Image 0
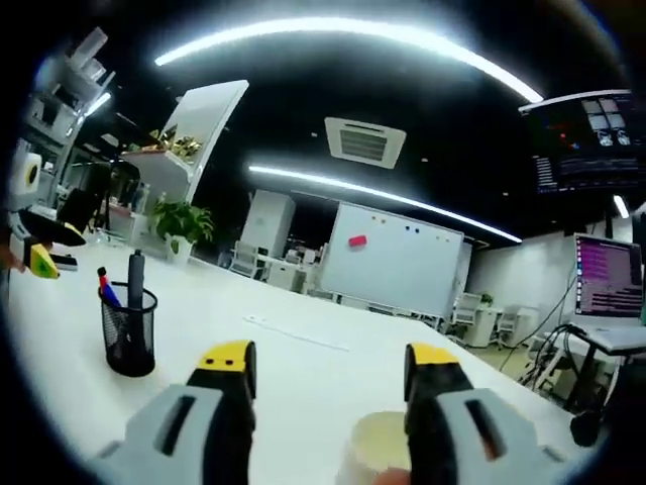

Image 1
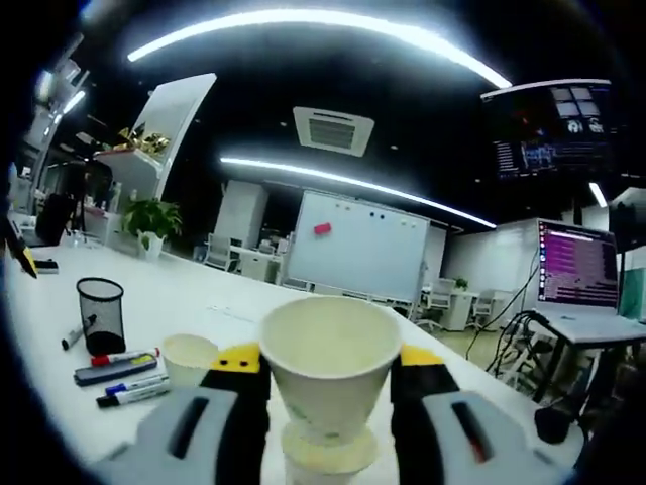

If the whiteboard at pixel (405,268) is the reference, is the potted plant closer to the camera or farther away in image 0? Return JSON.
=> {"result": "closer"}
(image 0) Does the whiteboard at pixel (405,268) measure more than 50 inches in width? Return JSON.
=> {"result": false}
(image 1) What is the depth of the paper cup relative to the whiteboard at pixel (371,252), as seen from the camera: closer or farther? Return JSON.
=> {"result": "closer"}
